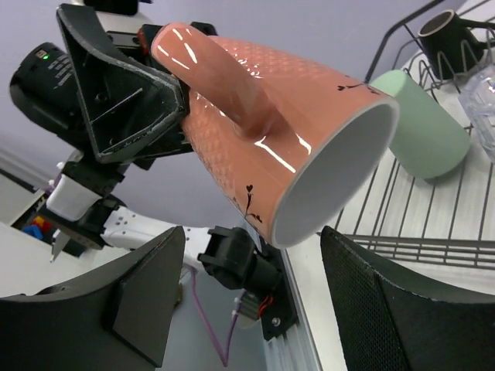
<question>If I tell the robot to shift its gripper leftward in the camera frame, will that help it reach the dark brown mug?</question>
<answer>No</answer>
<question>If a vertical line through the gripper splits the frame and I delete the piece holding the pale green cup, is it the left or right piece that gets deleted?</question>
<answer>Right</answer>
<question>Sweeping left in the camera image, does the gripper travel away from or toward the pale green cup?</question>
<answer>Away from</answer>
